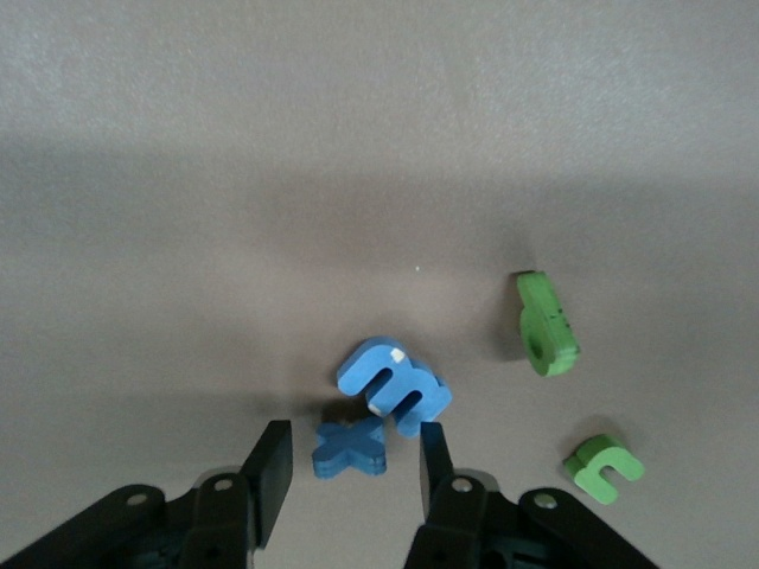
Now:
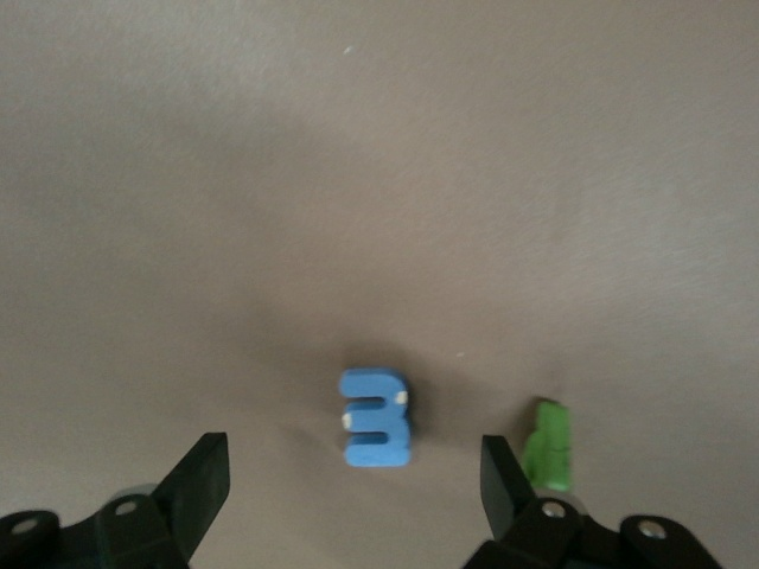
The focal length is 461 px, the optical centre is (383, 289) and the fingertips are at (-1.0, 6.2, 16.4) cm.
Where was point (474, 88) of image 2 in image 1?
out of view
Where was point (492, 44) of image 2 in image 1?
out of view
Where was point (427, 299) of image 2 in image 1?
[359, 229]
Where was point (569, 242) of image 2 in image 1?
[476, 100]
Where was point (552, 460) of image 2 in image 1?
[551, 329]
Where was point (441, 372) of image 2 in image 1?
[409, 296]
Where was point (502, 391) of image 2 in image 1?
[476, 285]
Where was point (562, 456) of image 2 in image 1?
[561, 320]
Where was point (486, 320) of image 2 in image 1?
[428, 221]
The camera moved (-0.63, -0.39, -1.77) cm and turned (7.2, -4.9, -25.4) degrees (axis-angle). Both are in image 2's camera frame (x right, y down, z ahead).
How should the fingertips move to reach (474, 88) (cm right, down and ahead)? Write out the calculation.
Same point in image 1: out of view, so can't triangulate
Depth ~ 15.1 cm
Right of the camera = (x - centre x) * depth / focal length = (474 - 383) * 15.1 / 461 = 3.0 cm
Down from the camera = (y - centre y) * depth / focal length = (88 - 289) * 15.1 / 461 = -6.6 cm
From the fingertips = (right, down, depth) - fingertips = (3.0, -6.6, 15.1) - (-1.0, 6.2, 16.4) = (4.0, -12.8, -1.3) cm
Between the fingers? no
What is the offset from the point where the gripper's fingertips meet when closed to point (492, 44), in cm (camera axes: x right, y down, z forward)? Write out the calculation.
Same point in image 1: out of view, so can't triangulate
Depth ~ 14.8 cm
Right of the camera = (x - centre x) * depth / focal length = (492 - 383) * 14.8 / 461 = 3.5 cm
Down from the camera = (y - centre y) * depth / focal length = (44 - 289) * 14.8 / 461 = -7.9 cm
From the fingertips = (right, down, depth) - fingertips = (3.5, -7.9, 14.8) - (-1.0, 6.2, 16.4) = (4.5, -14.1, -1.6) cm
Between the fingers? no
